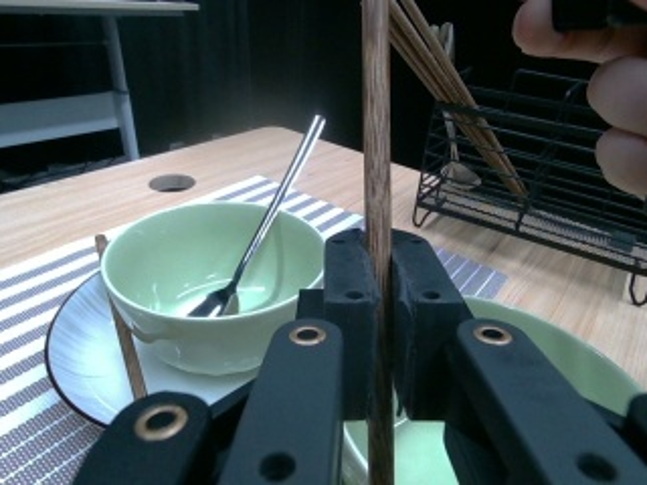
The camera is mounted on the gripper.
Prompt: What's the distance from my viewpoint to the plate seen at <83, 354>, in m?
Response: 0.250 metres.

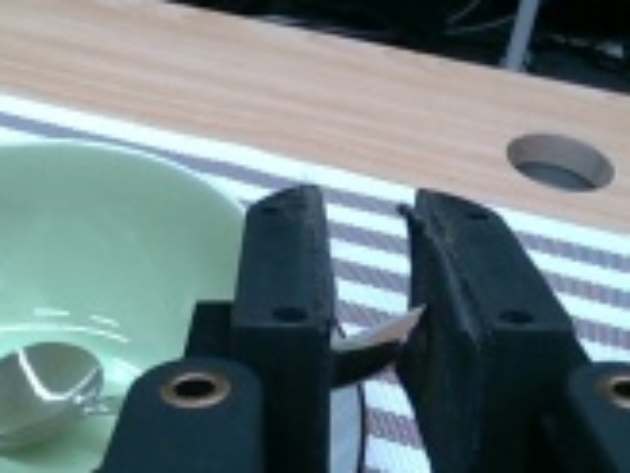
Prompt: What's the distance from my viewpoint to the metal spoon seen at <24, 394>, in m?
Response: 0.213 metres.

